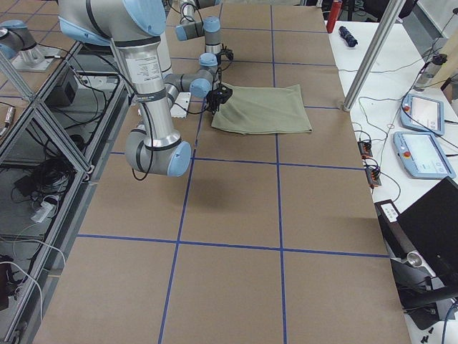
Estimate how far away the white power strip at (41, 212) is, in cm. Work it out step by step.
Edge pixels: (33, 221), (49, 203)
True span ~ 16.4 cm
Span in pixels = sqrt((49 - 33)**2 + (221 - 203)**2) = 24 px
Focal length ~ 260 px
Depth = focal length * true span / span in pixels = 260 * 16.4 / 24 = 177.7 cm
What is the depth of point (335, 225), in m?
1.062
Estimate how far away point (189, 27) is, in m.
1.308
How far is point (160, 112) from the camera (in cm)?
75.3
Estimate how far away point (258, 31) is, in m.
1.918
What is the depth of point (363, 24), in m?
2.184
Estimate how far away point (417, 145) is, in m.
1.388
